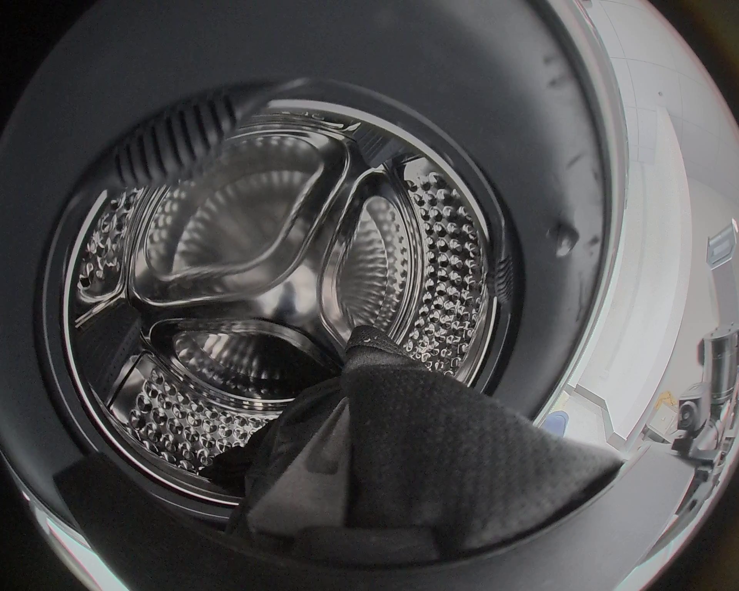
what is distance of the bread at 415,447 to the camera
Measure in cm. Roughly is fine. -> Not found.
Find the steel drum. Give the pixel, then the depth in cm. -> 254,254, 24 centimetres
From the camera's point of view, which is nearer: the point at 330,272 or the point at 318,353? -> The point at 330,272.
